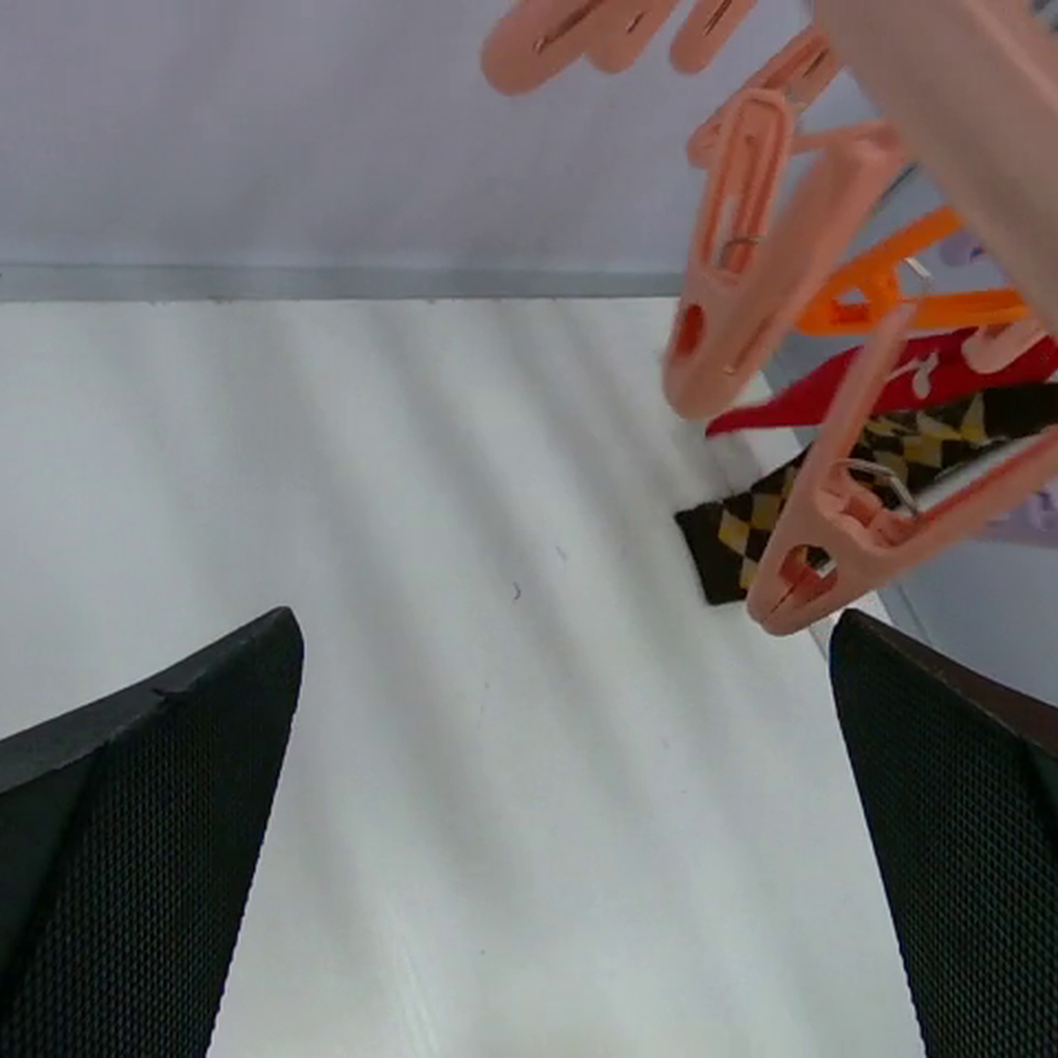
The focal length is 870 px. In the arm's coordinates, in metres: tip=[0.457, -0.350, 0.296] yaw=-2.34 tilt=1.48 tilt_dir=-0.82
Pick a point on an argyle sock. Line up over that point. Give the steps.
Argyle sock: at (748, 530)
Where the gripper would land: (247, 907)
Offset right in the picture ≈ 0.248 m
Offset up in the picture ≈ 0.234 m
Picture right, in the arm's axes = (cos(yaw), sin(yaw)) = (cos(-2.34), sin(-2.34)) = (-0.696, -0.718)
Picture up, in the arm's axes = (-sin(yaw), cos(yaw)) = (0.718, -0.696)
Move = offset right * picture right + offset up * picture up = 0.248 * (-0.696, -0.718) + 0.234 * (0.718, -0.696) = (-0.005, -0.341) m
Goal = tip + move = (0.457, -0.350) + (-0.005, -0.341) = (0.452, -0.691) m
Length of the move = sqrt((-0.005)^2 + (-0.341)^2) = 0.341 m
Lined up to begin with (within 0.02 m)? 0.341 >= 0.02, so no
